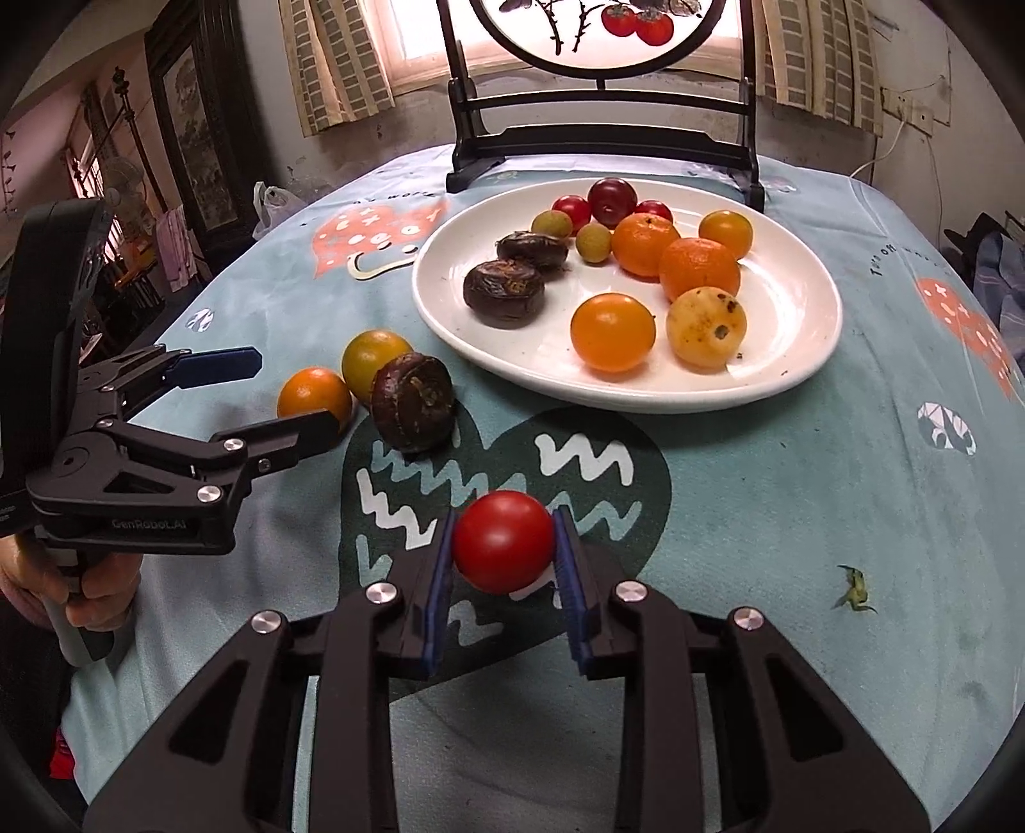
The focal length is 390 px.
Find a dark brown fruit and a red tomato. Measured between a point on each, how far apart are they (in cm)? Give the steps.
Dark brown fruit: at (414, 397), depth ≈ 15.5 cm
Red tomato: at (503, 539), depth ≈ 10.2 cm
Difference across the image ≈ 5.5 cm
Depth difference = 15.5 − 10.2 = 5.3 cm
Distance = √(difference across the image² + depth difference²) = √(5.5² + 5.3²) = 7.6 cm
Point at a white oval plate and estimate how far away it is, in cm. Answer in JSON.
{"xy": [788, 296], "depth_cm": 18.9}
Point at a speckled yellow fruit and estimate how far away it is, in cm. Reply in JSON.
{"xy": [706, 322], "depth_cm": 14.9}
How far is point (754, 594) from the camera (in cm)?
10.7
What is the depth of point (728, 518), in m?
0.128
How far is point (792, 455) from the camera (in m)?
0.137
